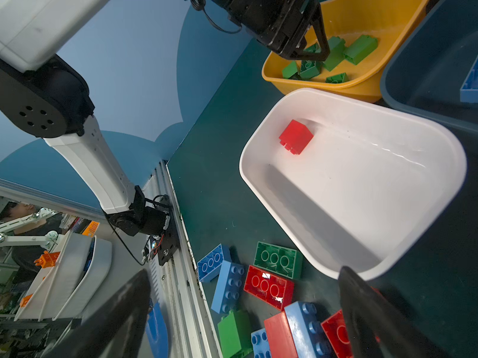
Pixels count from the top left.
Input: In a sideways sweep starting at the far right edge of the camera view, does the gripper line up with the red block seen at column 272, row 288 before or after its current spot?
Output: before
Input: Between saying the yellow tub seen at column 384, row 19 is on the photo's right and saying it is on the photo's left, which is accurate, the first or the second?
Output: the first
